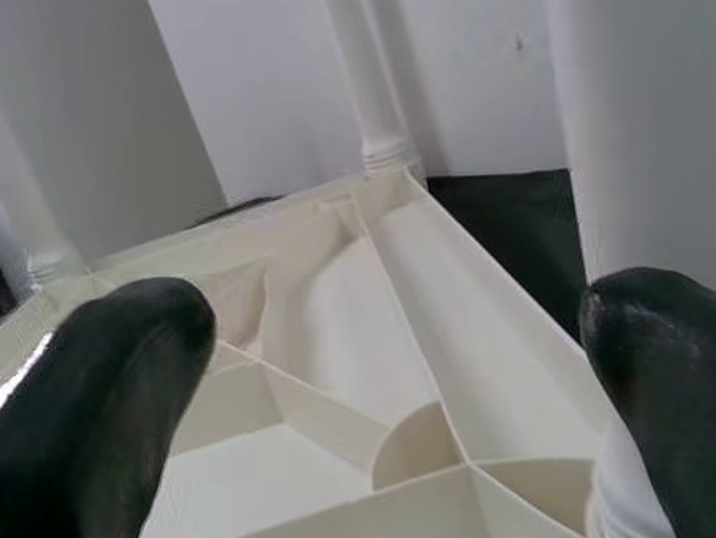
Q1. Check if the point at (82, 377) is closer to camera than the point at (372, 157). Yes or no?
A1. yes

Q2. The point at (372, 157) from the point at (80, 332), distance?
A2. 21.8 in

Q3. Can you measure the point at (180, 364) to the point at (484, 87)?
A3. 19.4 in

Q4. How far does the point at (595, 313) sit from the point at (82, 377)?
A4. 2.8 in

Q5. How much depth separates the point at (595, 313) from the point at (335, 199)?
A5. 18.5 in

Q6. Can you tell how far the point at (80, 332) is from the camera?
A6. 2.9 in

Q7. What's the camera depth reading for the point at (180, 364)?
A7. 3.5 in

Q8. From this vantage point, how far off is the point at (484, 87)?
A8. 21.1 in

